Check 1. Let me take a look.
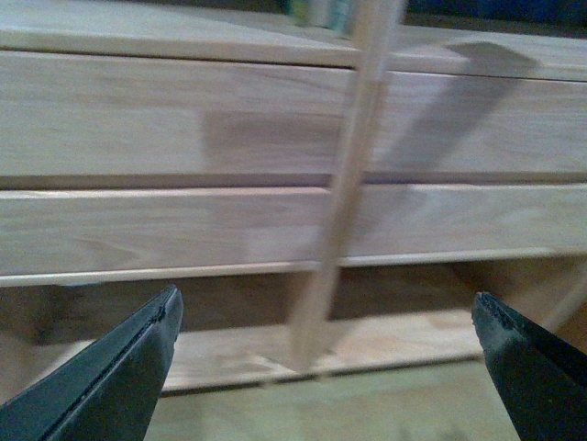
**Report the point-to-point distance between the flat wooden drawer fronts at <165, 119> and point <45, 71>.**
About 0.110m

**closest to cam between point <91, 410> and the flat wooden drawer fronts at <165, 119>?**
Point <91, 410>

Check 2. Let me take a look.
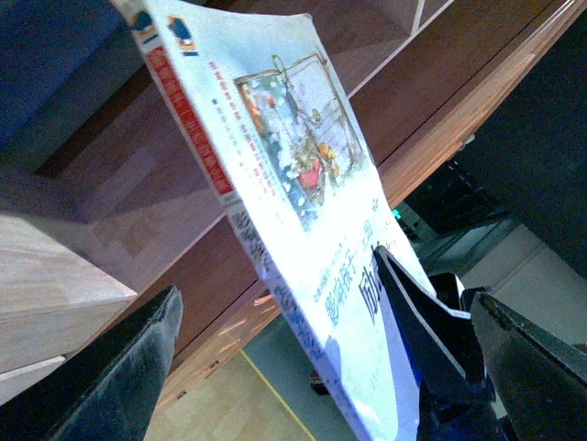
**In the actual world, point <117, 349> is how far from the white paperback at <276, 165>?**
About 0.085m

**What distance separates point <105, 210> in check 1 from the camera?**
About 0.439m

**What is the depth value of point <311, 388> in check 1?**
About 0.767m

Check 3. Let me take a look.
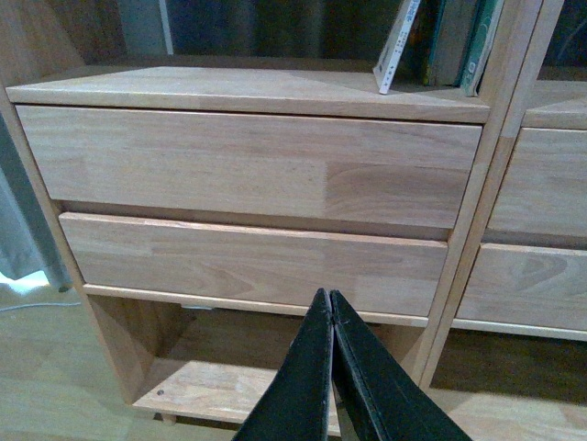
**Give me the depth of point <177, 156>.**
About 0.450m

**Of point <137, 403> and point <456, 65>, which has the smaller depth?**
Point <456, 65>

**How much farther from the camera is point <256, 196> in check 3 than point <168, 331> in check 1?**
0.375m

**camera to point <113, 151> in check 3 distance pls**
About 0.459m

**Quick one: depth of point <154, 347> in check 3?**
About 0.879m

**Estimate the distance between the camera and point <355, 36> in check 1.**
About 0.387m

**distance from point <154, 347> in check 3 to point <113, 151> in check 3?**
About 0.582m

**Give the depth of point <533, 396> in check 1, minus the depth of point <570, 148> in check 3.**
-0.308m

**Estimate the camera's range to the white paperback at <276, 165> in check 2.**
About 0.138m

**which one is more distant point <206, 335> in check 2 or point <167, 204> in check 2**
Point <206, 335> in check 2

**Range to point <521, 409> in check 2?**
About 0.084m

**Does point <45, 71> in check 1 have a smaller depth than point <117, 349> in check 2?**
No

